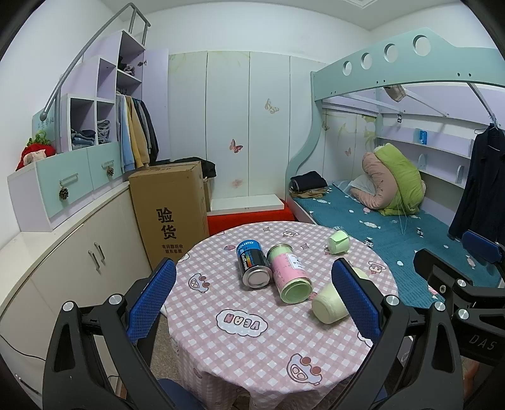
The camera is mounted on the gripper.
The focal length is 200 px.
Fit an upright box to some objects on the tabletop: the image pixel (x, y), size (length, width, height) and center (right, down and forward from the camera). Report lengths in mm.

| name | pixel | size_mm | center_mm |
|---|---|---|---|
| pink green cylindrical container | [293, 284] | [126, 62, 68] | [71, 150, 395] |

